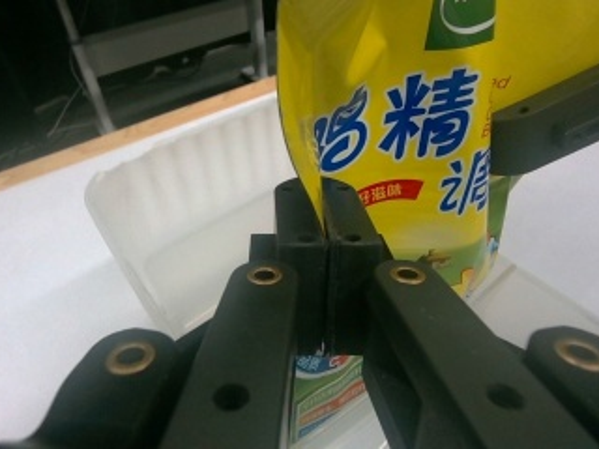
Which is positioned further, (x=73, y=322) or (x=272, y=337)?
(x=73, y=322)

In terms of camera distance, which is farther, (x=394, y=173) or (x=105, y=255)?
(x=105, y=255)

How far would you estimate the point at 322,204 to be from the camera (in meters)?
0.096

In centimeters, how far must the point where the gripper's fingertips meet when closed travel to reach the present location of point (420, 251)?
4.0

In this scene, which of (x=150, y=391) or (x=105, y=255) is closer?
(x=150, y=391)

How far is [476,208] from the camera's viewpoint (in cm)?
11.8

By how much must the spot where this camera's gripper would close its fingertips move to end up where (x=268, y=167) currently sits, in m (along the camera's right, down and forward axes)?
(-0.020, -0.031, 0.146)

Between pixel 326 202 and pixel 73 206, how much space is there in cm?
29.1

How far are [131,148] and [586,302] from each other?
0.367m

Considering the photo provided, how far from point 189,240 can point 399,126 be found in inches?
6.79

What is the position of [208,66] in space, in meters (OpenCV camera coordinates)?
(-0.486, -0.844, 2.147)

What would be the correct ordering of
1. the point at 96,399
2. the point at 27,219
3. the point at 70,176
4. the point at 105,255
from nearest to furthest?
1. the point at 96,399
2. the point at 105,255
3. the point at 27,219
4. the point at 70,176

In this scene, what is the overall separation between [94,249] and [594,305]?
1.050 feet

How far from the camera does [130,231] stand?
206 millimetres

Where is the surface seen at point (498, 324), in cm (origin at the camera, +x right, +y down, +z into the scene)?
(11.0, 5.5, 22.8)

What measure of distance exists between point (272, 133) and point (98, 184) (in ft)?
0.338

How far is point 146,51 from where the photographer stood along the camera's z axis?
5.352 ft

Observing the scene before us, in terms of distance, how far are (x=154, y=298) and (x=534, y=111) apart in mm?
211

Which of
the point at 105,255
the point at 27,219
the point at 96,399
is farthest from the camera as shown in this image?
the point at 27,219

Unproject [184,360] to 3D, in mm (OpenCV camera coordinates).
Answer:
(-18, 21, 62)

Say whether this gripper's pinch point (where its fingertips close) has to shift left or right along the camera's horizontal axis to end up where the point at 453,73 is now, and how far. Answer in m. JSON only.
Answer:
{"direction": "right", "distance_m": 0.037}

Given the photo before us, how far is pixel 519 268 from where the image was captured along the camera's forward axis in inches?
10.16

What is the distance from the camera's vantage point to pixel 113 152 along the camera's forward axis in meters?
0.371

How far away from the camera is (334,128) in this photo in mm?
102

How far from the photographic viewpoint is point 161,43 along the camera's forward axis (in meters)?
1.659

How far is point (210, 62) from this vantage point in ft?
7.167

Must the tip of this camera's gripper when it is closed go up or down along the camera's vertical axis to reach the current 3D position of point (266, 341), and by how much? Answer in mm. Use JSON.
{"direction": "down", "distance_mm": 22}
